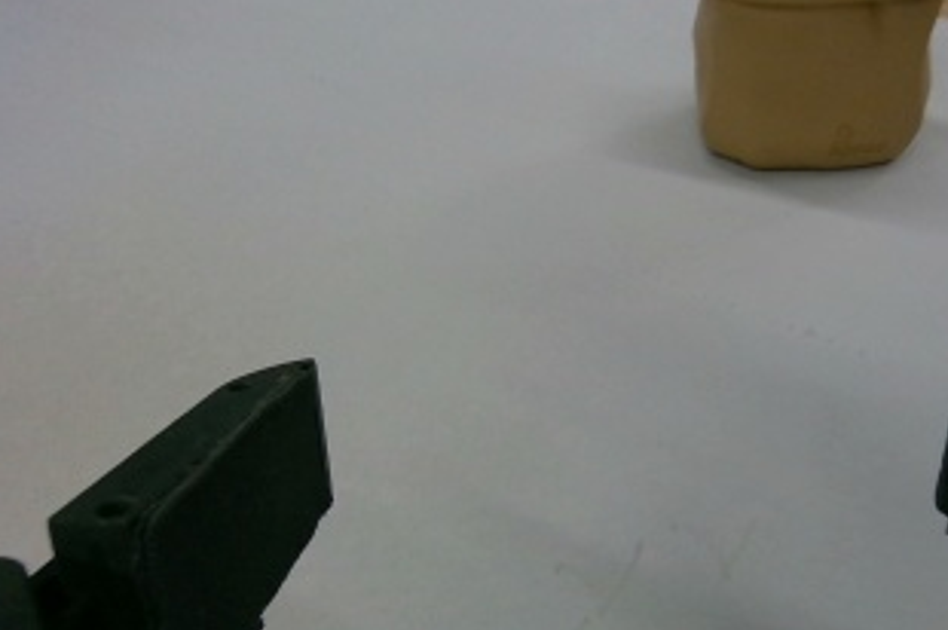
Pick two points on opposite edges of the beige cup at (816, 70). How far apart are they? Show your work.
Actual size ≈ 7.3 cm
Endpoints: (698, 70), (928, 70)
Apparent size = 928 - 698 = 230 px
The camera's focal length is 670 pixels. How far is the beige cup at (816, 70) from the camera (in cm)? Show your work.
Distance from the camera = focal length · actual size / apparent size = 670 · 7.3 / 230 = 21.3 cm
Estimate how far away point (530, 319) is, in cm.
19.1
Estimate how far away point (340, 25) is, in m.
0.36
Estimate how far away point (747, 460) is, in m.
0.15
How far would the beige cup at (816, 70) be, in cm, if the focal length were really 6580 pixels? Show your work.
Distance from the camera = focal length · actual size / apparent size = 6580 · 7.3 / 230 = 208.8 cm
